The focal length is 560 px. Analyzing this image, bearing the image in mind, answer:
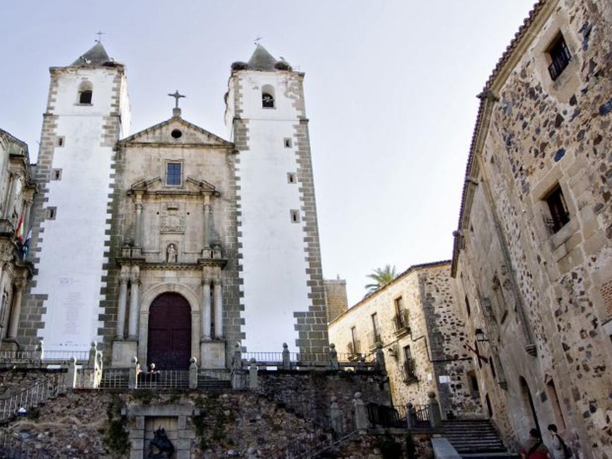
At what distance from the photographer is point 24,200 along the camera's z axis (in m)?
24.1

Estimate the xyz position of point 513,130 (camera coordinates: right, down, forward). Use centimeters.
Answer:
(421, -212, 1297)

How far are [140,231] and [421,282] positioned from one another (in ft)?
48.8

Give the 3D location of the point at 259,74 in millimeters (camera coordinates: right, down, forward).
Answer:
(-2669, -8452, 30510)

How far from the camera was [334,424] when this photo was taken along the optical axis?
55.1 ft

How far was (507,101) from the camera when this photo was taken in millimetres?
13220

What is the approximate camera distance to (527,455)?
1149cm

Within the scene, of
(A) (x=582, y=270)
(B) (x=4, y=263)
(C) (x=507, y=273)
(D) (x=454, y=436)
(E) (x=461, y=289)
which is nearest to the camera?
(A) (x=582, y=270)

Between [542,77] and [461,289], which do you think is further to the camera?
[461,289]

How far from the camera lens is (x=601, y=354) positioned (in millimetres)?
10508

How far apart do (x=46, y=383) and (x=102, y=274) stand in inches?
243

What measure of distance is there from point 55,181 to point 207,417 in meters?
14.6

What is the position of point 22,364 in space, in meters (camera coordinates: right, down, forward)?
(-9.74, 4.64, 17.96)

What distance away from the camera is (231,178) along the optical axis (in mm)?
26967

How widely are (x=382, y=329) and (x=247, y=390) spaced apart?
59.6 ft

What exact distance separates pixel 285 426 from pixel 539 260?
848 centimetres

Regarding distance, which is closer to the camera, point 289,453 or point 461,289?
point 289,453

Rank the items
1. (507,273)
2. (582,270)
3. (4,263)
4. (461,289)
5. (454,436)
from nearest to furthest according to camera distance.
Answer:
(582,270)
(507,273)
(454,436)
(4,263)
(461,289)

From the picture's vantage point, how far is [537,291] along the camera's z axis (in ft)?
42.0

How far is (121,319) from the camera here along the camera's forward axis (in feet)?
72.8

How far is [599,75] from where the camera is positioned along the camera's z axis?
10.4 metres

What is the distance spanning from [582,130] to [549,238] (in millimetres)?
2167

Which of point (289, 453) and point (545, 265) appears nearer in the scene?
point (545, 265)
